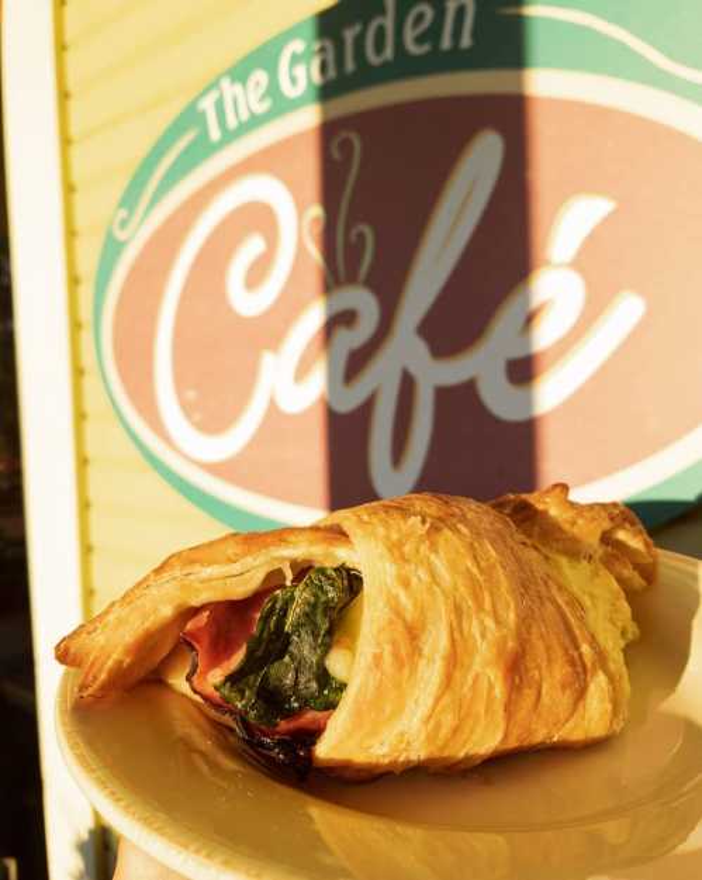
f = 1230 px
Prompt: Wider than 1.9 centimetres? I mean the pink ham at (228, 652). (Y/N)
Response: Y

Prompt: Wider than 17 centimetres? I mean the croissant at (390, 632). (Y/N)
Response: N

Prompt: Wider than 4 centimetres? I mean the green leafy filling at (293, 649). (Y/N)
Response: N

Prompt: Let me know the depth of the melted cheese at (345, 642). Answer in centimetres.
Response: 33.1 centimetres

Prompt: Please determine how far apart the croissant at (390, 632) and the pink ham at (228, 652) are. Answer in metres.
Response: 0.048 metres

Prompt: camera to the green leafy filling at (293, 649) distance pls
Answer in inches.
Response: 12.8 inches

